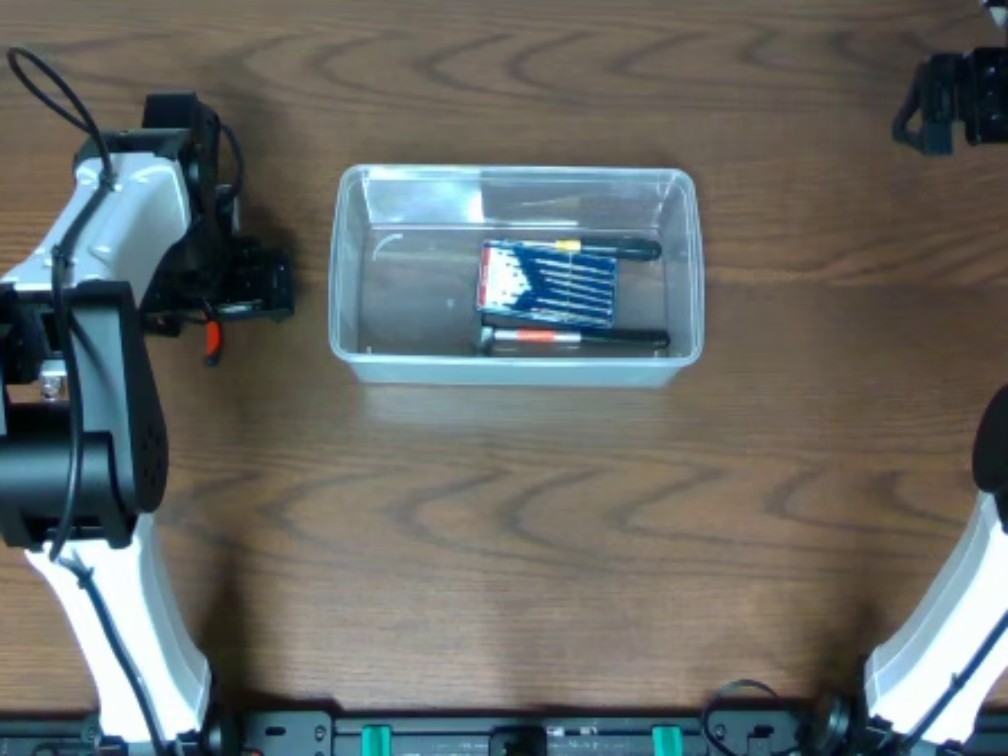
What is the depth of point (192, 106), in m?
0.786
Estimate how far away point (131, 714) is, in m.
0.653
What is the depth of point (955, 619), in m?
0.608
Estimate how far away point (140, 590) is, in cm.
60.2
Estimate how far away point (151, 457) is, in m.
0.557
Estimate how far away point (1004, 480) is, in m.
0.535
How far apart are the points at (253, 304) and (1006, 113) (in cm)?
57.9
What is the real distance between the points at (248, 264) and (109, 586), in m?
0.358
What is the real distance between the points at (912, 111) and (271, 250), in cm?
53.0
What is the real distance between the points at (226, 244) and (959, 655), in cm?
60.2
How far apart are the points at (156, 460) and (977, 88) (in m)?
0.580
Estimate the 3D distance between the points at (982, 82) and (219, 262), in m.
0.569
